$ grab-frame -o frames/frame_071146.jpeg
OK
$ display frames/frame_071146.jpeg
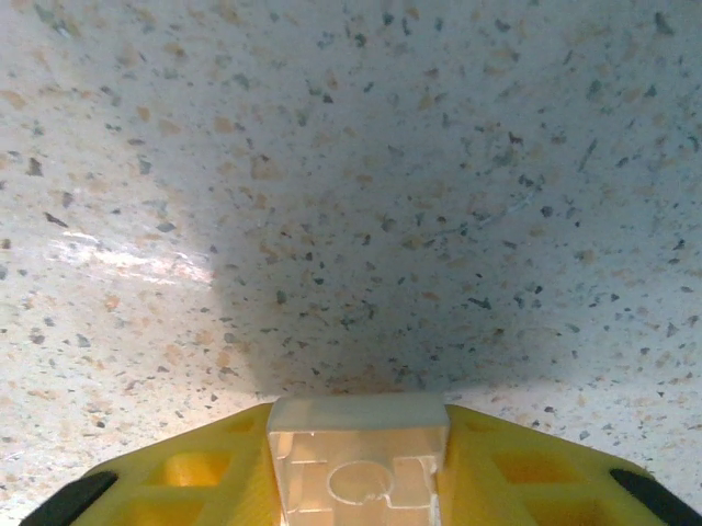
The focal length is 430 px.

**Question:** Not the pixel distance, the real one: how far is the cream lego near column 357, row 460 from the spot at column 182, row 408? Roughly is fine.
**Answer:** 2 in

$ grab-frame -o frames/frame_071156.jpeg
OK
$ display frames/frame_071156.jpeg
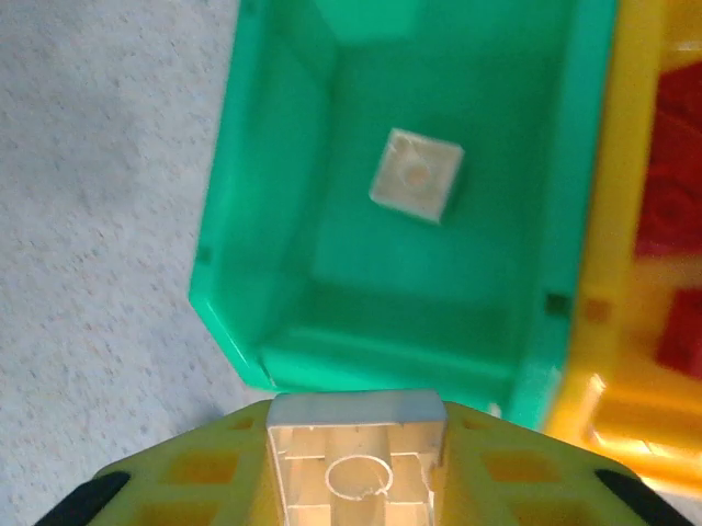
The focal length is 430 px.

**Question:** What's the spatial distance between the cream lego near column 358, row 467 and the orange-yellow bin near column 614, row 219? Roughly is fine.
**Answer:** 3 in

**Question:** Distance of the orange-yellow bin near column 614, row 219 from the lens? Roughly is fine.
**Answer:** 4 in

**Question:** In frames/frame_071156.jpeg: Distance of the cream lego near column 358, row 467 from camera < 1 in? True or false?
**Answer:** False

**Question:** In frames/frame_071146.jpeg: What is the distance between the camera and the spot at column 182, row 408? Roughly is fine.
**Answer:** 4 in

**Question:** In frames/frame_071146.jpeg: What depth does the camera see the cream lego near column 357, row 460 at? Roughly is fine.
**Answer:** 3 in

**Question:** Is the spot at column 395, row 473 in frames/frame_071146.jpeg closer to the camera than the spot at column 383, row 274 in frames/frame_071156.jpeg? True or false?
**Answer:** True

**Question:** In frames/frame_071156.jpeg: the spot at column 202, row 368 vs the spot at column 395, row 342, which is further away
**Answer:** The spot at column 202, row 368

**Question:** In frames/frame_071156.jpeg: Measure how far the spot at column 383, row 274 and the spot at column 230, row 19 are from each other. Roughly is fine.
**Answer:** 7 in

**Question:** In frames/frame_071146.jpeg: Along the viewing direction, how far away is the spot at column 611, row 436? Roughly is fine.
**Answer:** 4 in

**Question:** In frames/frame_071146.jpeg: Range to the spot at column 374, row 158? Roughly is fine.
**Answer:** 3 in

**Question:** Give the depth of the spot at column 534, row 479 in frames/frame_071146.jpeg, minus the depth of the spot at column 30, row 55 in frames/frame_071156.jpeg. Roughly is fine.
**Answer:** -9 in

